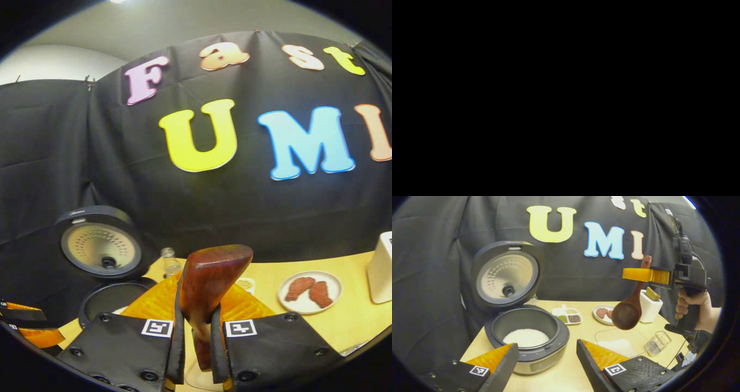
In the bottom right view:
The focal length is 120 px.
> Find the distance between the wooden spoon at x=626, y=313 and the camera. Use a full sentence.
Looking through the camera, the wooden spoon at x=626, y=313 is about 29.0 cm away.
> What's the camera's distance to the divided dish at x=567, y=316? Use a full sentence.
The estimated depth of the divided dish at x=567, y=316 from the camera is 69.1 cm.
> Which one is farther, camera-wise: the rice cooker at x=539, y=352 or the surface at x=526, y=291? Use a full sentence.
Of the rice cooker at x=539, y=352 and the surface at x=526, y=291, the one with the larger depth is the surface at x=526, y=291.
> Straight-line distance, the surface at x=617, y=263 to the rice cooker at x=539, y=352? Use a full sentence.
The surface at x=617, y=263 and the rice cooker at x=539, y=352 are 92.2 cm apart.
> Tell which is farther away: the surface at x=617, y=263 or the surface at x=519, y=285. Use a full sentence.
Comparing how far the surface at x=617, y=263 and the surface at x=519, y=285 are from the camera, the farther is the surface at x=617, y=263.
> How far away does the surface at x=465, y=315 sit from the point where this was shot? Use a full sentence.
In this image, the depth of the surface at x=465, y=315 is roughly 68.9 cm.
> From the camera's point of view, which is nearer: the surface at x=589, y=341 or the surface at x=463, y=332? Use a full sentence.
Of the two, the surface at x=589, y=341 and the surface at x=463, y=332, the one nearest the camera is the surface at x=589, y=341.
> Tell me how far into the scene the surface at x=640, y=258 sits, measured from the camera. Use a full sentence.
The z-distance from the camera to the surface at x=640, y=258 is 90.1 cm.
